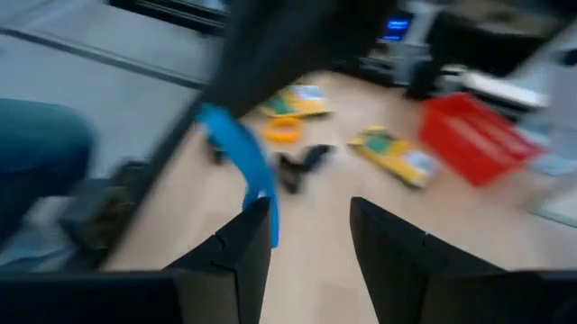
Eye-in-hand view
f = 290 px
Question: Along the gripper's forward direction, how far do the fingertips have left to the red basket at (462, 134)?
Answer: Approximately 305 millimetres.

Question: Does reaching the red basket mean moving the hand left or right?
Answer: The answer is right.

